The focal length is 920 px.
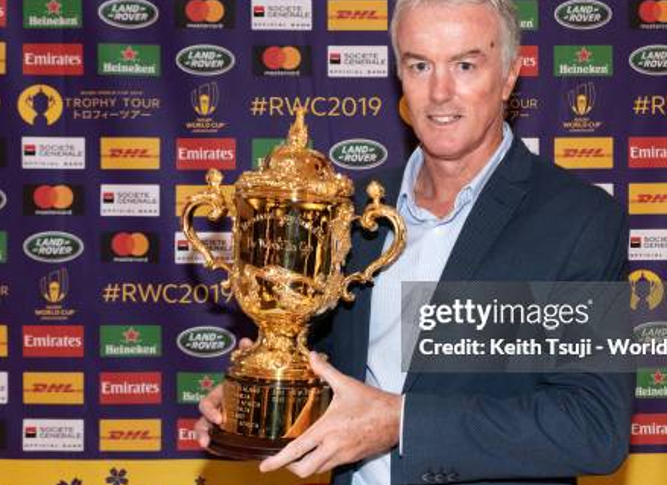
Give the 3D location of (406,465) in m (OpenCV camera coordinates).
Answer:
(0.11, 0.32, 1.35)

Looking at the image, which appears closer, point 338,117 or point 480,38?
point 480,38

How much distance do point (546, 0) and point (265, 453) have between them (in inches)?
71.5

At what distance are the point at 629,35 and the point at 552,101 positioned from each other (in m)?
0.30

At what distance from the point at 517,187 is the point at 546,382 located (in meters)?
0.31

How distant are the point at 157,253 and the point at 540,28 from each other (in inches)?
51.8

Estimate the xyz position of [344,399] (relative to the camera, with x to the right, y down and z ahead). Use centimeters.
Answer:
(1, 22, 131)

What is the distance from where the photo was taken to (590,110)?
274cm

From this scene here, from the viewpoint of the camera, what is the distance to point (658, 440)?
2.78 m

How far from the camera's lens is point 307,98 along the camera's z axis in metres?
2.72

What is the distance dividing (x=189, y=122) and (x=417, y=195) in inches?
47.4

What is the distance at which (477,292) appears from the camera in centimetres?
144

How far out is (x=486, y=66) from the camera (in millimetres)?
1522

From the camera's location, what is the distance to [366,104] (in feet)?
8.95

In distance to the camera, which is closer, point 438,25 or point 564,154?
point 438,25

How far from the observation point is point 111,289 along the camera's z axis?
2.74m

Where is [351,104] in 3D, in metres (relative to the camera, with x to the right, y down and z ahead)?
(0.05, -0.41, 2.73)

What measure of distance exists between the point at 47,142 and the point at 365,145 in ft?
3.08

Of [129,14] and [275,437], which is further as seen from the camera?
[129,14]

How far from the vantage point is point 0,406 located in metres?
2.75

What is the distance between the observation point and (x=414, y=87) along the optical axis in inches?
60.8
